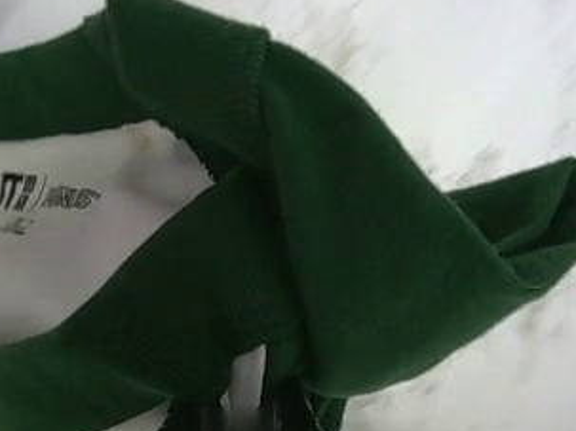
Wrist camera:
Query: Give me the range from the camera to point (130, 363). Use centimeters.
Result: About 12.2 cm.
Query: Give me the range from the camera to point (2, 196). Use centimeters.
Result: About 18.3 cm.
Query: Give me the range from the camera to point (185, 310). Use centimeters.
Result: About 12.2 cm.
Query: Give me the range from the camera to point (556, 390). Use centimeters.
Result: About 42.8 cm.
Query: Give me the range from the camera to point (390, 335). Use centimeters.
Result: About 11.6 cm.
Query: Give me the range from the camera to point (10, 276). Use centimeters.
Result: About 18.0 cm.
